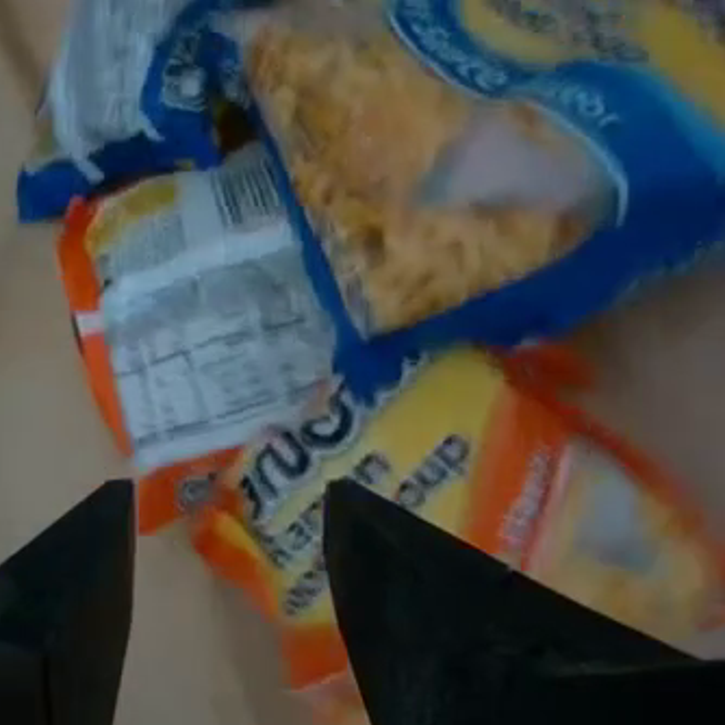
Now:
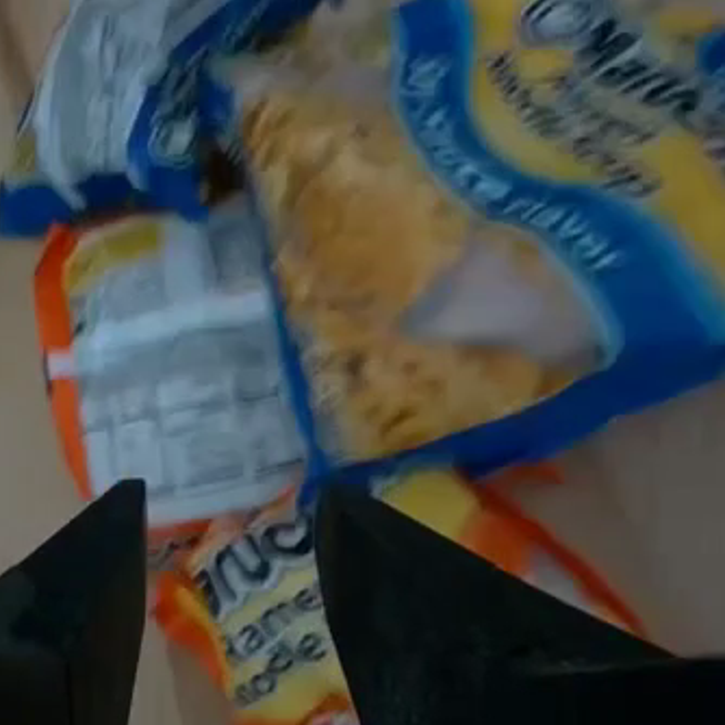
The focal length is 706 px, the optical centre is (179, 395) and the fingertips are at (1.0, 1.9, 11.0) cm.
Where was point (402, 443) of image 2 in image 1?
[428, 308]
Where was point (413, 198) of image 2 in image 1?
[416, 90]
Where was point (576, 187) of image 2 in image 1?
[573, 63]
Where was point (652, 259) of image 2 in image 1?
[653, 112]
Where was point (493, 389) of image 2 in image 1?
[511, 245]
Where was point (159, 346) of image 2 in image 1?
[184, 286]
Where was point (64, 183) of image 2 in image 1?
[81, 155]
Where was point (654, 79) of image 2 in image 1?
out of view
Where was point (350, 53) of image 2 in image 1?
[346, 0]
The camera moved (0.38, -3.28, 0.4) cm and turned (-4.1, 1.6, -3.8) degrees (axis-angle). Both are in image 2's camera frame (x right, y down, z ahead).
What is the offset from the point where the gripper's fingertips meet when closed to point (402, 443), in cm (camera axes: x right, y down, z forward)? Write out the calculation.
In image 1: (428, 308)
Lens distortion: small
Corrected for the turn = (428, 308) rotated by (4.1, -1.6, 3.8) degrees = (415, 273)
Shift in y = 273 - 443 = -170 px
Pixels from centre = 273 - 395 = -122 px
Depth = (focal length · move down - pixels from centre · move ahead) / shift = (706 · (-3.28) - (-122) · 0.4) / (-170) = (-2315.68 - (-48.8)) / (-170) = -2266.88 / (-170) = 13.3 cm
Right of the camera = (x - centre x) · depth / focal length = (402 - 179) · 13.3 / 706 = 4.2 cm
Down from the camera = (y - centre y) · depth / focal length = (443 - 395) · 13.3 / 706 = 0.9 cm
Offset = (right, down, depth) - fingertips = (4.2, 0.9, 13.3) - (1.0, 1.9, 11.0) = (3.2, -1.0, 2.3) cm
If I closed now, would that point be between the fingertips? no
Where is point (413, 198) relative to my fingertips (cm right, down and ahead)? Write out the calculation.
In image 1: (416, 90)
Lens distortion: small
Corrected for the turn = (416, 90) rotated by (4.1, -1.6, 3.8) degrees = (424, 48)
Shift in y = 48 - 198 = -150 px
Pixels from centre = 48 - 395 = -347 px
Depth = (focal length · move down - pixels from centre · move ahead) / shift = (706 · (-3.28) - (-347) · 0.4) / (-150) = (-2315.68 - (-138.8)) / (-150) = -2176.88 / (-150) = 14.5 cm
Right of the camera = (x - centre x) · depth / focal length = (413 - 179) · 14.5 / 706 = 4.8 cm
Down from the camera = (y - centre y) · depth / focal length = (198 - 395) · 14.5 / 706 = -4.0 cm
Offset = (right, down, depth) - fingertips = (4.8, -4.0, 14.5) - (1.0, 1.9, 11.0) = (3.8, -5.9, 3.5) cm
If I closed now, would that point be between the fingertips? no
